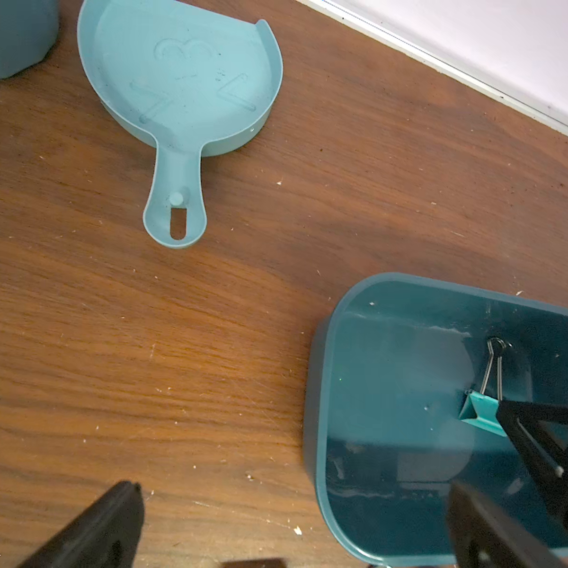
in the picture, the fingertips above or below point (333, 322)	below
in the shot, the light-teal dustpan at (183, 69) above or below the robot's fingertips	above
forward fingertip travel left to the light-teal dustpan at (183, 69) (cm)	24.1
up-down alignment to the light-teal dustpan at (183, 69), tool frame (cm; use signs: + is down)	-12.9
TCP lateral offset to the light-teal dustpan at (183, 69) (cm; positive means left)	+8.4
